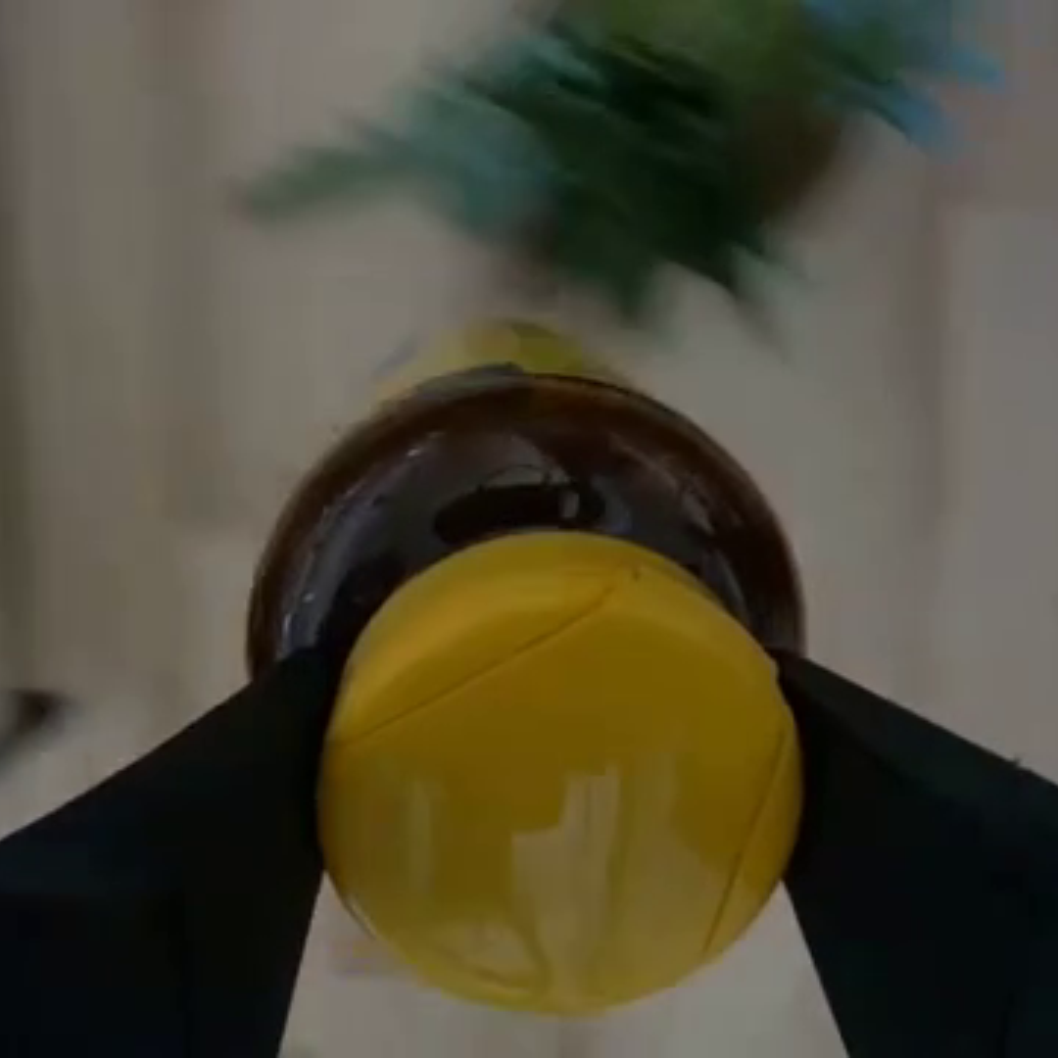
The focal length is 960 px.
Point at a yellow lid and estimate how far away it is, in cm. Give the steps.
Pixel: (565, 774)
Opposite edges: (327, 739), (798, 806)
Apparent span = √((798 - 327)² + (806 - 739)²) = 476 px
Real span ≈ 4.4 cm
Depth = focal length · real span / apparent span = 960 · 4.4 / 476 = 8.9 cm
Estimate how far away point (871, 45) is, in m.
0.235
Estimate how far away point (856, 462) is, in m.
0.333
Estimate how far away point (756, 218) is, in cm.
24.5
